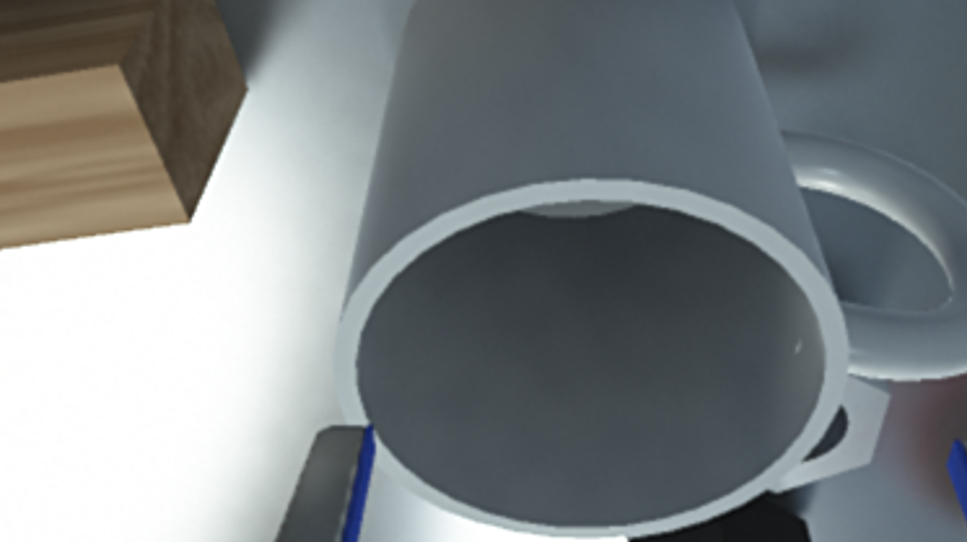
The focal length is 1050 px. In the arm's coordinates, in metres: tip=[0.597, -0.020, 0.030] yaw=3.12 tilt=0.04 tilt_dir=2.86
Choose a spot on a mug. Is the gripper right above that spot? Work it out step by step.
Mug: at (613, 304)
Where the gripper would land: (606, 19)
Offset right in the picture: about 0.001 m
Offset up in the picture: about -0.046 m
Picture right, in the arm's axes = (cos(yaw), sin(yaw)) = (cos(3.12), sin(3.12)) = (-1.000, 0.022)
Picture up, in the arm's axes = (-sin(yaw), cos(yaw)) = (-0.022, -1.000)
Move = offset right * picture right + offset up * picture up = 0.001 * (-1.000, 0.022) + (-0.046) * (-0.022, -1.000) = (0.000, 0.046) m
New position = tip + move = (0.597, -0.020) + (0.000, 0.046) = (0.597, 0.026) m
Distance to move = sqrt(0.000^2 + 0.046^2) = 0.046 m
Lined up (within 0.02 m)? 0.046 >= 0.02, so no
